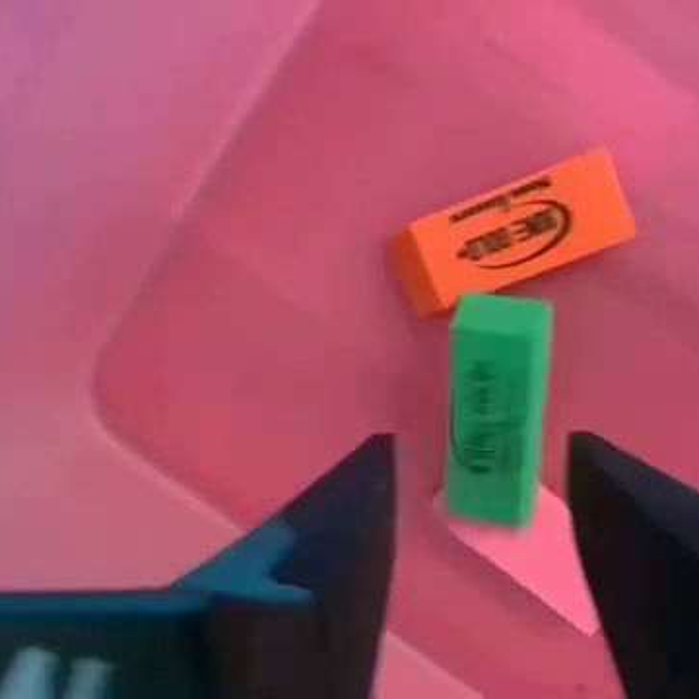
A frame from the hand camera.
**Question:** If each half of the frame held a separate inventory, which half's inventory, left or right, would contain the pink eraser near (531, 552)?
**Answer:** Right

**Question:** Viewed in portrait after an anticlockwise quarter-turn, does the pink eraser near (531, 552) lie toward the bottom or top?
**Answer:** Top

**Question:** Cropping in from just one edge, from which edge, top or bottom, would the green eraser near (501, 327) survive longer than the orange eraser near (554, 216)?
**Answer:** Top

